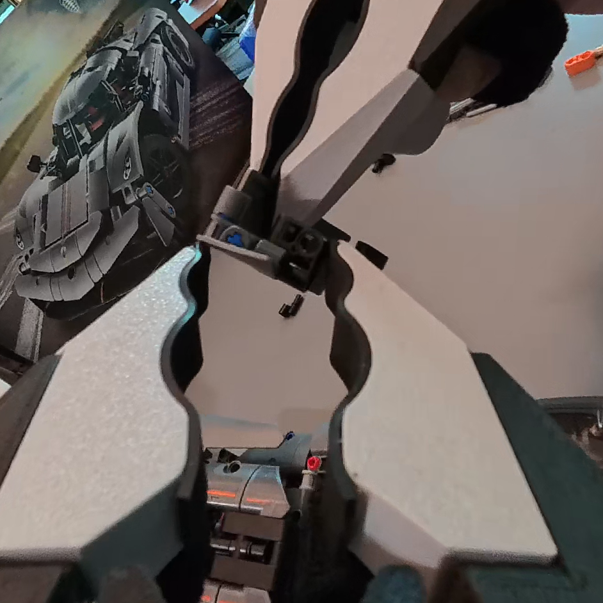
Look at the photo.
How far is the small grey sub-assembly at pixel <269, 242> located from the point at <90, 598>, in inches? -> Around 3.6 in
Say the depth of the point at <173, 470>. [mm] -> Around 71 mm
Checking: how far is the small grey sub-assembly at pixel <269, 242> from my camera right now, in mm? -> Around 137 mm
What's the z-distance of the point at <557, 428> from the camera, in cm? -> Around 8.1 cm
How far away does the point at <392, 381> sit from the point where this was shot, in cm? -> Around 8.8 cm
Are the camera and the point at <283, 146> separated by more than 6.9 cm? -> Yes
